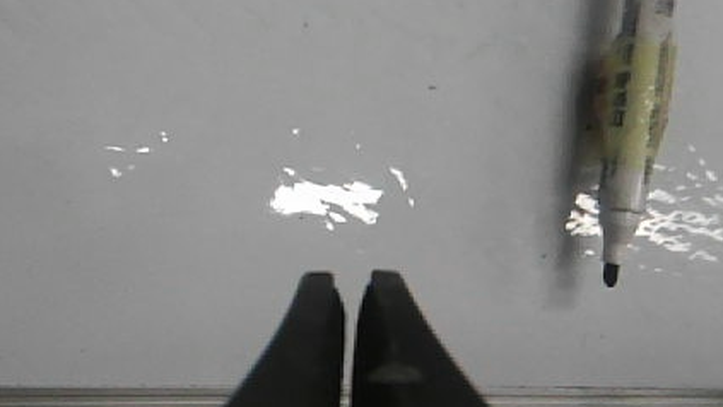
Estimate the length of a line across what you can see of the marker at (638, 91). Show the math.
Real size ≈ 2.3 cm
Edges: (597, 85), (669, 96)
Size in pixels = sqrt((669 - 597)^2 + (96 - 85)^2) = 73 px
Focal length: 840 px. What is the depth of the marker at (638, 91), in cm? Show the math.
Distance = focal length * real size / size in pixels = 840 * 2.3 / 73 = 26.5 cm
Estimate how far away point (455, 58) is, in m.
0.282
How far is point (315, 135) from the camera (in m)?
0.268
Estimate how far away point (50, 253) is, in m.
0.245
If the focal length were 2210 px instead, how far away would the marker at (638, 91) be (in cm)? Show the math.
Distance = focal length * real size / size in pixels = 2210 * 2.3 / 73 = 69.6 cm
